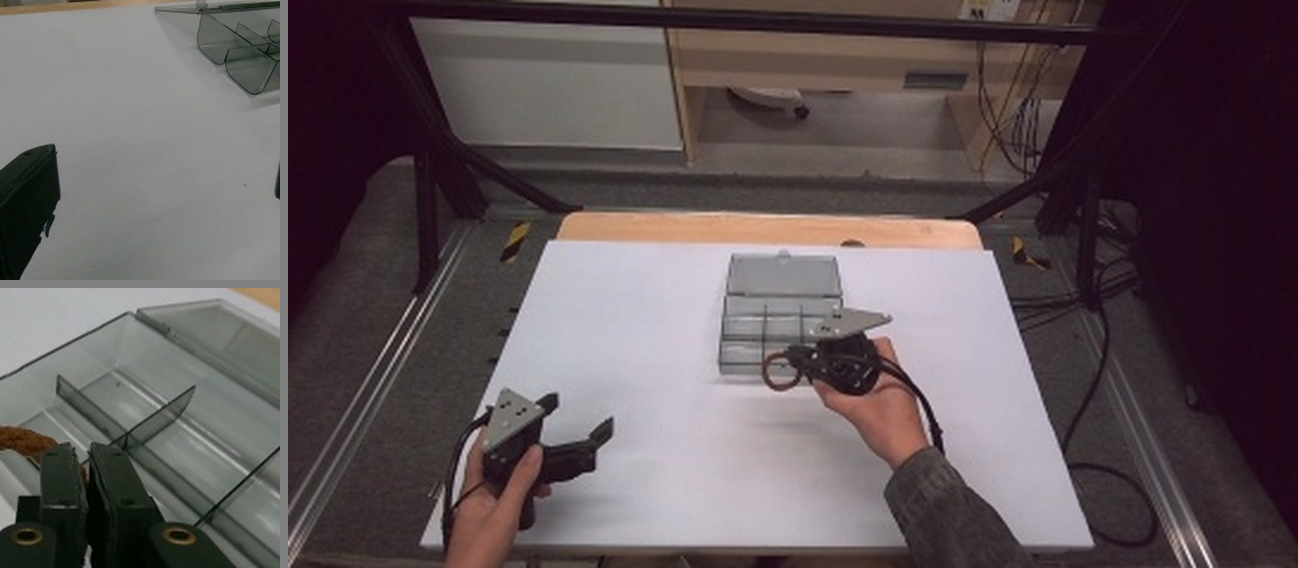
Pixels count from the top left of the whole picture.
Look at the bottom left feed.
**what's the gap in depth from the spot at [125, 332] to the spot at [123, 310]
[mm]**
75 millimetres

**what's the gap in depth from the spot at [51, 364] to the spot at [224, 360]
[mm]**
87 millimetres

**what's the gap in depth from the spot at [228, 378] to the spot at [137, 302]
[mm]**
114 millimetres

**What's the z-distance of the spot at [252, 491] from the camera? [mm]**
232 millimetres

